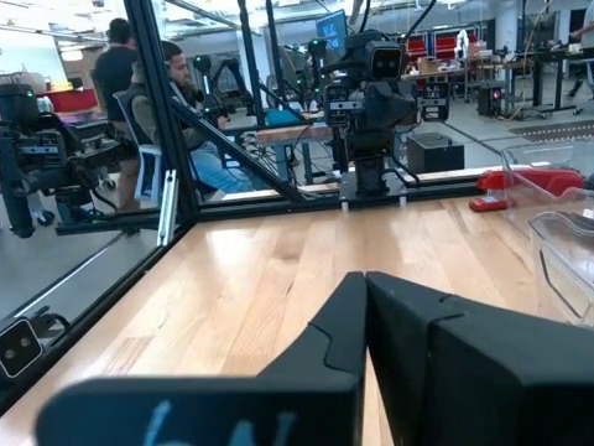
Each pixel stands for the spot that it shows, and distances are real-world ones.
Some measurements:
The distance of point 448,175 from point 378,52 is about 15 in.
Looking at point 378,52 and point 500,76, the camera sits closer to point 378,52.
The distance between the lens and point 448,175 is 33 in.
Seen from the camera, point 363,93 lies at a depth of 23 in.
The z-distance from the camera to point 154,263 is 26 in.
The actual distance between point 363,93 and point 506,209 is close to 12 in.
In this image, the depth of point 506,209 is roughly 25 in.
